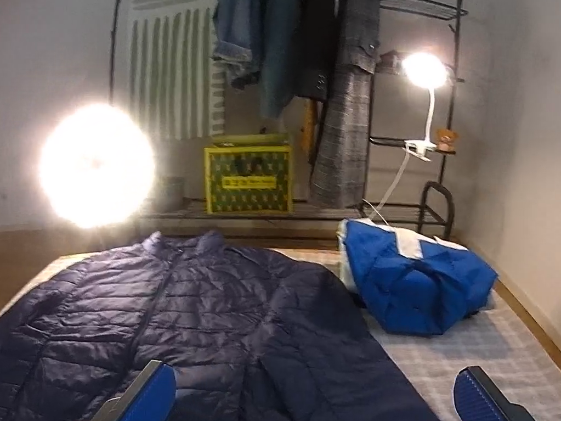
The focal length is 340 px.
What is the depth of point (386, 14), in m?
1.199
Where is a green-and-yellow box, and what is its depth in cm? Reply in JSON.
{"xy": [247, 169], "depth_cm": 125.0}
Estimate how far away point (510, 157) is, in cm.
141.8
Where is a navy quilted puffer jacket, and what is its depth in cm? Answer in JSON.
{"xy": [274, 355], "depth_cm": 47.0}
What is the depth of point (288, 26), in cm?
86.9
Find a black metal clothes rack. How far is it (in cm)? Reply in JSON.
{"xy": [396, 1], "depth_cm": 110.9}
